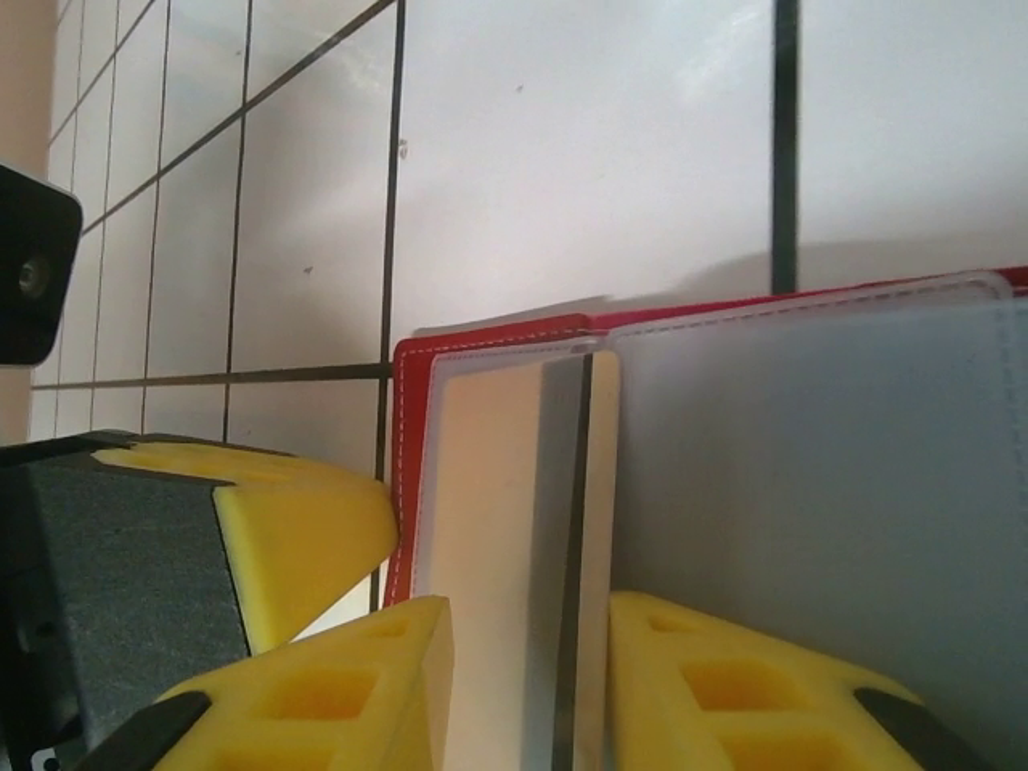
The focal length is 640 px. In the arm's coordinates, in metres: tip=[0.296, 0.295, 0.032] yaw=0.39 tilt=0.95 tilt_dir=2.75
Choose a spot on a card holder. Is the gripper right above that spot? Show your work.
Card holder: at (410, 466)
Going straight down, the gripper lands at: (564, 617)
Offset right in the image: about -0.051 m
Offset up in the image: about 0.026 m
Image right, in the arm's axes = (cos(yaw), sin(yaw)) = (cos(0.39), sin(0.39)) = (0.925, 0.380)
Image up, in the arm's axes = (-sin(yaw), cos(yaw)) = (-0.380, 0.925)
Move = offset right * image right + offset up * image up = -0.051 * (0.925, 0.380) + 0.026 * (-0.380, 0.925) = (-0.057, 0.005) m
Goal = tip + move = (0.296, 0.295) + (-0.057, 0.005) = (0.239, 0.300) m
Distance to move = sqrt((-0.057)^2 + 0.005^2) = 0.057 m
Lined up (within 0.02 m)? 0.057 >= 0.02, so no
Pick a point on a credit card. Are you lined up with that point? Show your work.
Credit card: at (490, 482)
Going straight down, the gripper lands at: (564, 617)
Offset right in the image: about -0.020 m
Offset up in the image: about 0.022 m
Image right, in the arm's axes = (cos(yaw), sin(yaw)) = (cos(0.39), sin(0.39)) = (0.925, 0.380)
Image up, in the arm's axes = (-sin(yaw), cos(yaw)) = (-0.380, 0.925)
Move = offset right * image right + offset up * image up = -0.020 * (0.925, 0.380) + 0.022 * (-0.380, 0.925) = (-0.027, 0.013) m
Goal = tip + move = (0.296, 0.295) + (-0.027, 0.013) = (0.269, 0.308) m
Distance to move = sqrt((-0.027)^2 + 0.013^2) = 0.030 m
Lined up (within 0.02 m)? 0.030 >= 0.02, so no
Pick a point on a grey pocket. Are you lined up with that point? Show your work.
Grey pocket: at (803, 482)
Going straight down, the gripper lands at: (564, 617)
Offset right in the image: about 0.036 m
Offset up in the image: about 0.021 m
Image right, in the arm's axes = (cos(yaw), sin(yaw)) = (cos(0.39), sin(0.39)) = (0.925, 0.380)
Image up, in the arm's axes = (-sin(yaw), cos(yaw)) = (-0.380, 0.925)
Move = offset right * image right + offset up * image up = 0.036 * (0.925, 0.380) + 0.021 * (-0.380, 0.925) = (0.025, 0.033) m
Goal = tip + move = (0.296, 0.295) + (0.025, 0.033) = (0.321, 0.328) m
Distance to move = sqrt(0.025^2 + 0.033^2) = 0.041 m
Lined up (within 0.02 m)? 0.041 >= 0.02, so no
